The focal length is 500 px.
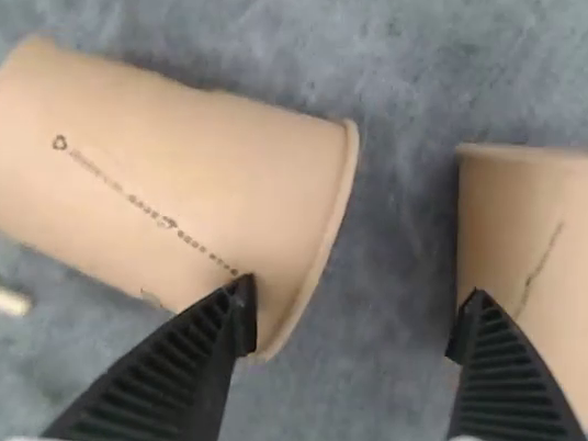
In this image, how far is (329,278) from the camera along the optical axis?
0.631ft

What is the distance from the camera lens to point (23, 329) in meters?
0.164

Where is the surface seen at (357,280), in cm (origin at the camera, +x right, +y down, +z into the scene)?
(2.5, 2.3, 19.5)

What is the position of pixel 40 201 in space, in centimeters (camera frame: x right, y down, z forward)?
(-6.4, -0.5, 12.4)

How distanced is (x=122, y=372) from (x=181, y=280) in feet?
0.137

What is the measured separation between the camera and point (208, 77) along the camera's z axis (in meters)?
0.173

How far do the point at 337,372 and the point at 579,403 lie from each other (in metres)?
0.081

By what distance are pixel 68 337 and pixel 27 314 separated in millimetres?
15

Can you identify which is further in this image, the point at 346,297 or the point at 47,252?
the point at 346,297

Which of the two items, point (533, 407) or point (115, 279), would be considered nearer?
point (533, 407)

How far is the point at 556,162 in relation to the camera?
14.0 centimetres

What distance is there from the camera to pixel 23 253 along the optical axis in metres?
0.162

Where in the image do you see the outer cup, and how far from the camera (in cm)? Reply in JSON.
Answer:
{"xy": [545, 237], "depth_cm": 14.6}

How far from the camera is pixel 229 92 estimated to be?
175 mm

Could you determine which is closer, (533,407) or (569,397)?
(533,407)

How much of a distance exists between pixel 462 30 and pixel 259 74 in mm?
83

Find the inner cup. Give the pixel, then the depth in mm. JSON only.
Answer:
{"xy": [153, 194], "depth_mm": 124}

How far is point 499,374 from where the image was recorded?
96 millimetres

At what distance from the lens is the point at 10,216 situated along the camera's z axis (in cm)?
12.8
